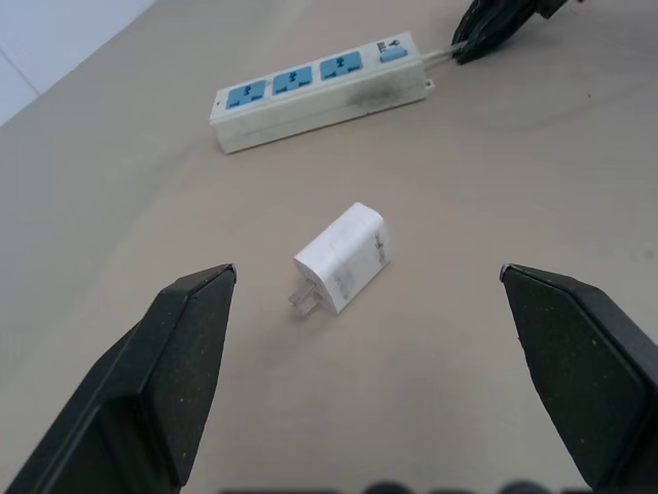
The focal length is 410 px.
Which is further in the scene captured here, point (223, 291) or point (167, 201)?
point (167, 201)

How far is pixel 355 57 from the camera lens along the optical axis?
313 millimetres

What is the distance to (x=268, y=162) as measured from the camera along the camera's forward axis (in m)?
0.33

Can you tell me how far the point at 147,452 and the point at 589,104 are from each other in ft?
1.03

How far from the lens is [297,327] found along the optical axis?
0.730 feet

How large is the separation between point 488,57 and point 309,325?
10.89 inches

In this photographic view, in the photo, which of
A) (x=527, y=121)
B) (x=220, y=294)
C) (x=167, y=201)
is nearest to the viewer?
(x=220, y=294)

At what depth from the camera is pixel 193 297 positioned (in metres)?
0.07

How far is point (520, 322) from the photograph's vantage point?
95mm

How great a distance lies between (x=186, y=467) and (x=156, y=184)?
1.077ft

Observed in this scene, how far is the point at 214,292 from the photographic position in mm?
87

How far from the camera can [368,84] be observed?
1.003ft

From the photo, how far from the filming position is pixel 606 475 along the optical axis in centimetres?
6.6

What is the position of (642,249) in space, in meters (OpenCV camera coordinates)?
(0.151, 0.001, 0.193)

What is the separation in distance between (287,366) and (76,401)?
15.6 cm

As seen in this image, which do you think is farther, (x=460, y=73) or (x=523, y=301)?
(x=460, y=73)

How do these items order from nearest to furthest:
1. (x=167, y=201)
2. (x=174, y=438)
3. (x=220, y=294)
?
(x=174, y=438)
(x=220, y=294)
(x=167, y=201)

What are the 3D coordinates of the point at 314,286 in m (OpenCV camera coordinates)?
(-0.008, 0.021, 0.219)

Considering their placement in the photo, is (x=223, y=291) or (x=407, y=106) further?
(x=407, y=106)

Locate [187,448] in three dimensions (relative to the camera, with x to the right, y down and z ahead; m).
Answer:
(-0.025, 0.035, 0.071)

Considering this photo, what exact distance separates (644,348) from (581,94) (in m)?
0.28

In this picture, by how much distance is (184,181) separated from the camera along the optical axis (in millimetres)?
350
